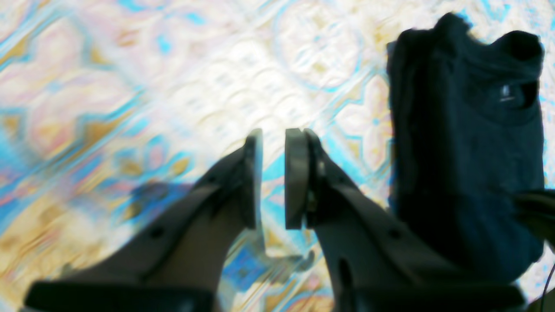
From the viewpoint of this photo, the spot at pixel (278, 256) is 0.19 m away.
In this image, the depth of the spot at pixel (165, 67) is roughly 0.17 m.
Relative to the camera, the spot at pixel (415, 83) sits at a depth of 0.23 m.
The spot at pixel (217, 141) is at a depth of 0.18 m.
Measured from the camera, the spot at pixel (24, 116) is 0.14 m away.
